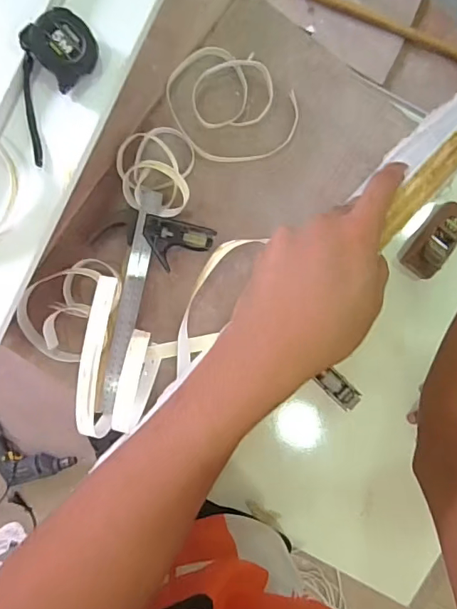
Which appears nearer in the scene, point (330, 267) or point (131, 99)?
point (330, 267)

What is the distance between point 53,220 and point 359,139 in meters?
0.430

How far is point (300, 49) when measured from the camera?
2.172ft

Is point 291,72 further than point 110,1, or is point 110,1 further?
point 291,72

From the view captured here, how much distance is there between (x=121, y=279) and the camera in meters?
0.645

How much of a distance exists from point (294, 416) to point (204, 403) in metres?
0.472

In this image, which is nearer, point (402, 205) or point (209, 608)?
point (402, 205)

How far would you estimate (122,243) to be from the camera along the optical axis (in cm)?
65.7

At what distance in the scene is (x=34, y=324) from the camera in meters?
0.670

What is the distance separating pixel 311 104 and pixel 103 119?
290 millimetres

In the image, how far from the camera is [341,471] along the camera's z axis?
0.697 m

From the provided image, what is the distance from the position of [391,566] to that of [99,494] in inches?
22.52

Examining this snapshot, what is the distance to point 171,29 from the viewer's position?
64.1 centimetres

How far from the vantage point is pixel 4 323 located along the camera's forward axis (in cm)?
56.3

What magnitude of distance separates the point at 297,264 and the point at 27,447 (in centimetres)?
137.8

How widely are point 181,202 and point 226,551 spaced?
1.413ft

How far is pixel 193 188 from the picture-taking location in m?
0.674

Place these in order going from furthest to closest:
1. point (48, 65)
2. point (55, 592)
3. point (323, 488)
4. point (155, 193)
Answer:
point (323, 488) → point (155, 193) → point (48, 65) → point (55, 592)

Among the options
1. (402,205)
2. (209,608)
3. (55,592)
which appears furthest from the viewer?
(209,608)

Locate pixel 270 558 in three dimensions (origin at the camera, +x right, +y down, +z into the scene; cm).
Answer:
(4.8, 29.4, 54.7)

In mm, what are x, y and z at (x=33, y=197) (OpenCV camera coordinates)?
(-222, -122, 551)

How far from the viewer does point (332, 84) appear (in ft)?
2.255

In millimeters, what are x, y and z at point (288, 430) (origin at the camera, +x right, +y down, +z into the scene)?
(90, 189, 710)
